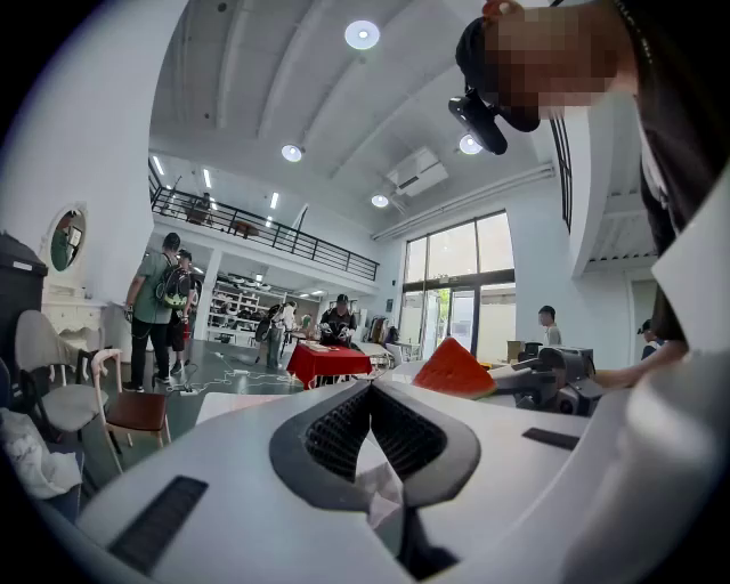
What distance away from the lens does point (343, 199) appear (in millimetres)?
6112

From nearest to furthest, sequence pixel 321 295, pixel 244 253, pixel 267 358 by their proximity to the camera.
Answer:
pixel 267 358 < pixel 244 253 < pixel 321 295

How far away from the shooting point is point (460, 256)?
452.2 centimetres

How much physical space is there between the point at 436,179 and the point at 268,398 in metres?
5.63

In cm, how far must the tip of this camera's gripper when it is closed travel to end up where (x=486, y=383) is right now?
12.7

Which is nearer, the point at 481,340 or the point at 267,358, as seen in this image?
the point at 267,358

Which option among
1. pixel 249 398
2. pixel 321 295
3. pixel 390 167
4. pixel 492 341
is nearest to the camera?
pixel 249 398

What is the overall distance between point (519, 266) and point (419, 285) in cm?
294.1

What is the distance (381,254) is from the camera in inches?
271.09

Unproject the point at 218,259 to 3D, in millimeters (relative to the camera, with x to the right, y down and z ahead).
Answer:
(-3871, -920, 3632)

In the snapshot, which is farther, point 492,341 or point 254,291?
point 254,291

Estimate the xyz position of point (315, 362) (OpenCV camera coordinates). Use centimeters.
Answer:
(-51.0, 67.7, 161.3)

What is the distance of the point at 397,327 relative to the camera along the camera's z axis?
5611 millimetres

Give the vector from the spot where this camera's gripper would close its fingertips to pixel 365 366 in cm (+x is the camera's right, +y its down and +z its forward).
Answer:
(-1.9, 81.5, 185.9)

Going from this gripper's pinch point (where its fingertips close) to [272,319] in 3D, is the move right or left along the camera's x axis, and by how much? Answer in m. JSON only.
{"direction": "left", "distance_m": 1.790}

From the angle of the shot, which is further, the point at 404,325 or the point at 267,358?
the point at 404,325

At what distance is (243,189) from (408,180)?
540.9cm

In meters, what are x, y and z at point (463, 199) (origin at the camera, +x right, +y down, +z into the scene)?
(2.704, -2.665, 4.048)

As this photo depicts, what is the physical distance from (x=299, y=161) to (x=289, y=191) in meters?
1.08

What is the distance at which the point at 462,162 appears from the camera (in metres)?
3.75

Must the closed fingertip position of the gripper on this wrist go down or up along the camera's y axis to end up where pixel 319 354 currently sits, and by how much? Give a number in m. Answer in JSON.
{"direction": "down", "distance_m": 0.585}

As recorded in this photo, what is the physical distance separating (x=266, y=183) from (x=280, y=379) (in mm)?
5880

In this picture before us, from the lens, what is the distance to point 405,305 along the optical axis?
18.941ft

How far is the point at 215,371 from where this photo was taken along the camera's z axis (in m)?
2.05

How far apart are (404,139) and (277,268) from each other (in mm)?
5125

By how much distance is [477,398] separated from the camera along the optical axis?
14.3 cm

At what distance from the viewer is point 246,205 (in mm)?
5188
